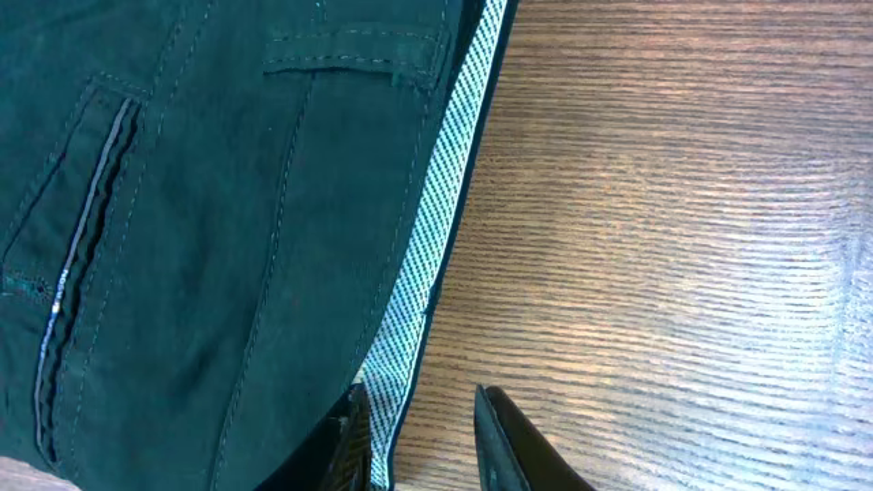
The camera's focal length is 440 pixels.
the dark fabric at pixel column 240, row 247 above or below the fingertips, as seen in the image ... above
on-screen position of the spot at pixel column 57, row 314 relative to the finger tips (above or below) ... above
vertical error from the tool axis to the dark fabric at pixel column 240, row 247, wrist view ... 2.5 cm up
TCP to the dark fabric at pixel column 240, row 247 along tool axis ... 2.7 cm
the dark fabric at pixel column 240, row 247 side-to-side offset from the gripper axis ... 4.7 cm left
